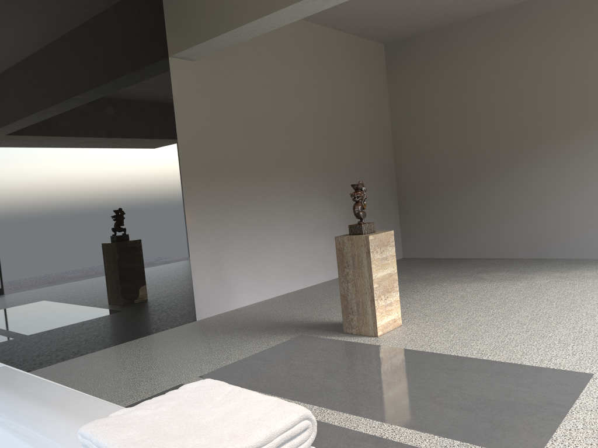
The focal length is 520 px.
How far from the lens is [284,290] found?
17.9 feet

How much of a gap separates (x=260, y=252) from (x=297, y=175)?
1016 mm

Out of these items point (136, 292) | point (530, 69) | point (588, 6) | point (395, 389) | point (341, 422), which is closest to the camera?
point (341, 422)

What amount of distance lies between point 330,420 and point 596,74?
5.11 meters

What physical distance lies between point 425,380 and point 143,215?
261 centimetres

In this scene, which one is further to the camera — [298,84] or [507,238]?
[507,238]

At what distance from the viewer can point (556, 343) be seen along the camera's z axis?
3043 mm

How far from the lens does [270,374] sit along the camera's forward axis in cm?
298

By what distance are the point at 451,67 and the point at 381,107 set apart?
3.37 feet

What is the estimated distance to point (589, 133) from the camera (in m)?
5.68

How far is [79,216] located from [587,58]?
5.36 meters

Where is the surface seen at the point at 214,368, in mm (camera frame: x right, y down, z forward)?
(-520, 923, 3192)

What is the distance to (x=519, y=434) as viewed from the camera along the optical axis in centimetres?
201

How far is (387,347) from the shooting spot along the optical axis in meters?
3.27

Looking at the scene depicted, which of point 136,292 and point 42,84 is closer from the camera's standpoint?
point 42,84

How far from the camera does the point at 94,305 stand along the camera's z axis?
386 cm

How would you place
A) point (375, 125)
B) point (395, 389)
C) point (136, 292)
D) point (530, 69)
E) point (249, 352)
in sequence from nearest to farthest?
point (395, 389)
point (249, 352)
point (136, 292)
point (530, 69)
point (375, 125)

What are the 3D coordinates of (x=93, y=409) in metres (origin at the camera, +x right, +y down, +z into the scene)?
(-0.53, 0.50, 1.34)

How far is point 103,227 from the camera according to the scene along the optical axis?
12.9ft

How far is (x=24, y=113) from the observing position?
3545mm

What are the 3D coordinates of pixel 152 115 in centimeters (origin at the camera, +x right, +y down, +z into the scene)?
(-122, -86, 432)

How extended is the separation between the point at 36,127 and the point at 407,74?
4.93 m

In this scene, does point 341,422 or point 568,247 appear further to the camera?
point 568,247
